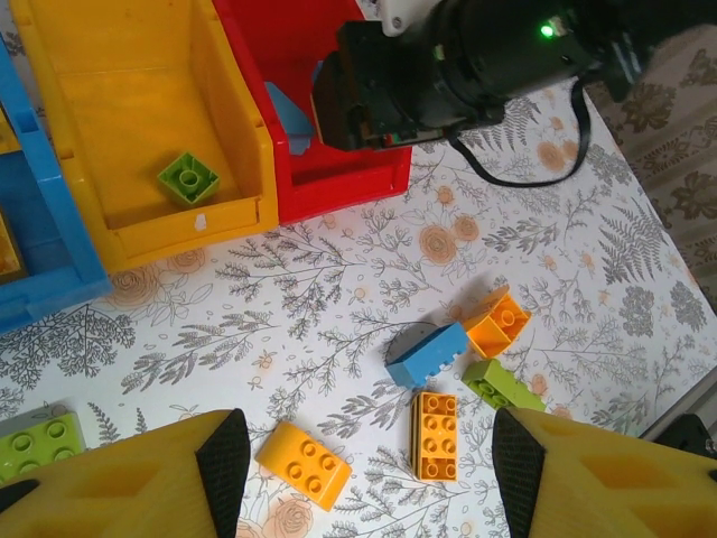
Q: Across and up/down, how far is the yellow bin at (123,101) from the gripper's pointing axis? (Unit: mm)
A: 189 millimeters left / 43 millimeters up
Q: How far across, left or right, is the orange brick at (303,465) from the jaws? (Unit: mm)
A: 42 millimeters left
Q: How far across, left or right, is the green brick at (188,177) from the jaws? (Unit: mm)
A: 131 millimeters left
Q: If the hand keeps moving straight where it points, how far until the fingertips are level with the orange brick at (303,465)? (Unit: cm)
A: 13.4 centimeters
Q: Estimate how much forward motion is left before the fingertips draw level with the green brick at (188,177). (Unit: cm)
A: 24.9 centimeters
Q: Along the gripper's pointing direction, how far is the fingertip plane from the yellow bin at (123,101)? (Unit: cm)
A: 29.1 centimeters
